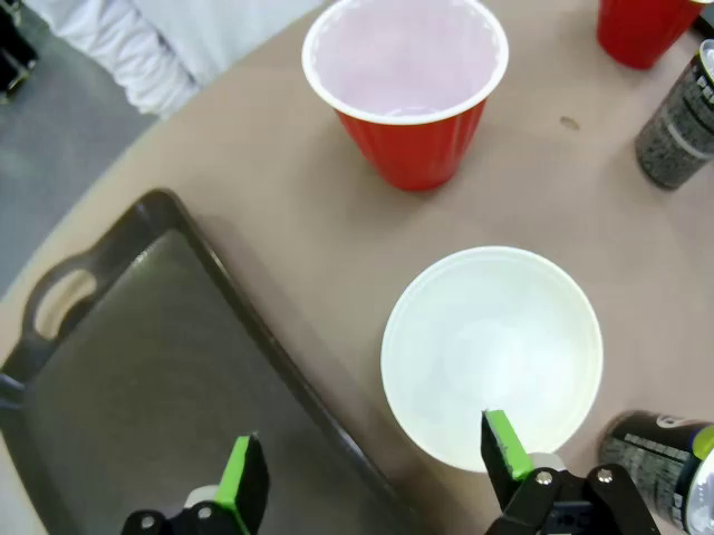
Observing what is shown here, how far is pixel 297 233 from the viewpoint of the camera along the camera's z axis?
26.7 cm

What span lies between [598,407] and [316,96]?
0.297 meters

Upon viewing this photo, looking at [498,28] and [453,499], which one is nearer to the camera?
[498,28]

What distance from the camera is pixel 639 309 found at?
0.219 meters

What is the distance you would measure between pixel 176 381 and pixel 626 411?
299 millimetres

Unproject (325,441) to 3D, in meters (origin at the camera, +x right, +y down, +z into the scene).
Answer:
(-0.019, 0.103, 0.232)

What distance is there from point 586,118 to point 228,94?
0.288 m

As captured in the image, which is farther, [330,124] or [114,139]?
[114,139]

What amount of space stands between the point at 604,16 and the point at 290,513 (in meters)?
0.431

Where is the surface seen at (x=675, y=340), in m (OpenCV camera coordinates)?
(0.214, 0.045, 0.209)

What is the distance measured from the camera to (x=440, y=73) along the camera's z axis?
8.60 inches

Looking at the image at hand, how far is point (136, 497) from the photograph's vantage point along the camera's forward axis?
0.239 m

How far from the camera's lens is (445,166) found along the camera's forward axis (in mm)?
222

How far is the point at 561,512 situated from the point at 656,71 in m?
0.364

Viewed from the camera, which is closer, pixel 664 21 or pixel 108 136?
pixel 664 21

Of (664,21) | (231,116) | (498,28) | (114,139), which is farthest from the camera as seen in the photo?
(114,139)

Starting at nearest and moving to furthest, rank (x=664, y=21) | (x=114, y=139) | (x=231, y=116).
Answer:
(x=664, y=21)
(x=231, y=116)
(x=114, y=139)

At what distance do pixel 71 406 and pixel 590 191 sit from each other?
0.431 metres

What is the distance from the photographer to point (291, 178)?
278 millimetres

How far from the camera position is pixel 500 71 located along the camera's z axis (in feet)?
0.503

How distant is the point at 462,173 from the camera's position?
0.259 m

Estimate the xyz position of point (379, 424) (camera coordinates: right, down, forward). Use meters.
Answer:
(0.014, 0.090, 0.231)

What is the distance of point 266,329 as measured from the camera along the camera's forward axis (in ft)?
0.750
